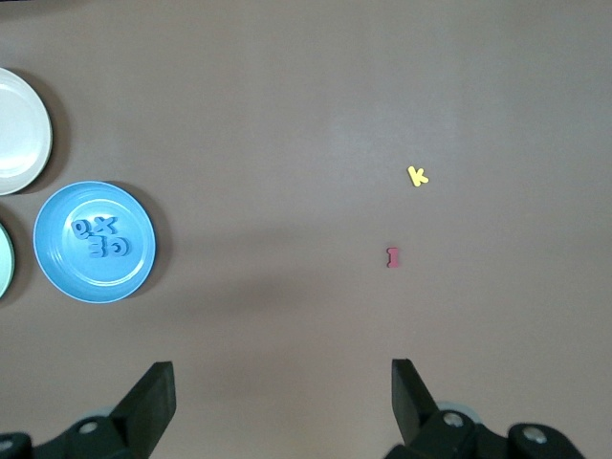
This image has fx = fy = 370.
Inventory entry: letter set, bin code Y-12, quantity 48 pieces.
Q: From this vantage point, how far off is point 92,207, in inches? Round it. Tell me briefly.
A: About 24 inches from the camera.
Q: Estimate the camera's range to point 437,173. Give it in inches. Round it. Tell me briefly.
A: Around 23 inches.
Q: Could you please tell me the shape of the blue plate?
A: Round
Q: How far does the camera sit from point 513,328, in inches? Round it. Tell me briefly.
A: 24 inches or so.
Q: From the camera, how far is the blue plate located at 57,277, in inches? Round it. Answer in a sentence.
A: I'd say 24 inches.
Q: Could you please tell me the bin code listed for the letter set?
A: Y-12
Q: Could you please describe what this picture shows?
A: A plain greyish-brown surface holds a few plates at the left, one with blue letters on it, along with a yellow letter and a pinkish-red letter lying loose, and dark gripper parts at the bottom edge.
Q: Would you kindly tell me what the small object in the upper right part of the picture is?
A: It is a yellow letter K.
